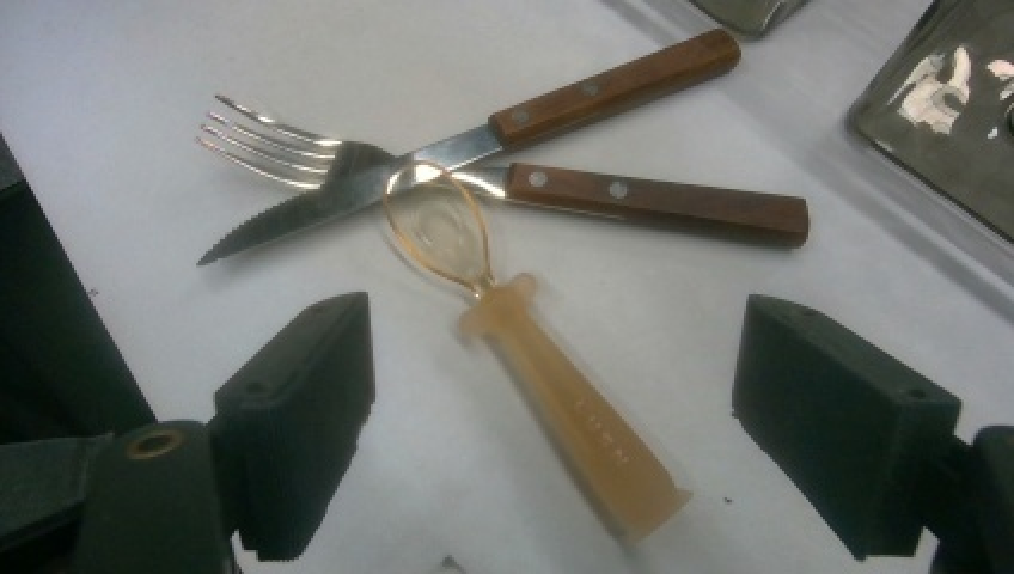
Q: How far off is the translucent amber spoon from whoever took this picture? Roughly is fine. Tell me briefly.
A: Around 18 cm.
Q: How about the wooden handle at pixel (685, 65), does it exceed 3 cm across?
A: no
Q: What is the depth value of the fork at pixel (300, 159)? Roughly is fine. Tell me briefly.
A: 19 cm or so.
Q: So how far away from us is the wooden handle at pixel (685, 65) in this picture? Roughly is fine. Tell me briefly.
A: That's 19 cm.
